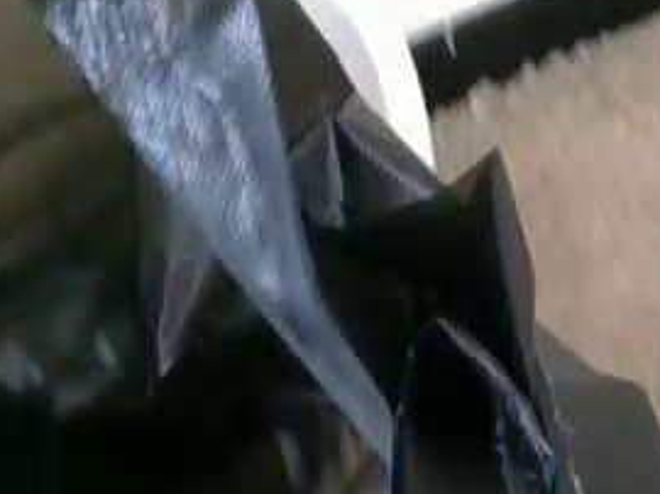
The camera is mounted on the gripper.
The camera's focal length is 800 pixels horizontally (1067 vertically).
How far back from the lens is the point at (578, 145)? Round it. 55 cm.
What is the depth value of the point at (634, 311)? Round it. 48 cm.
What's the range from the camera to the point at (607, 201)? Round it. 52 cm.
How much distance lies between the point at (634, 311) and the point at (573, 35), point to point? Round it. 19 cm.
I need the depth offset of the point at (509, 3) relative to the point at (641, 348), please. Round it. 12 cm.
The point at (573, 35) — depth? Round it. 59 cm.
What's the 3D distance the point at (607, 201) to the point at (578, 145)? Round it. 5 cm.
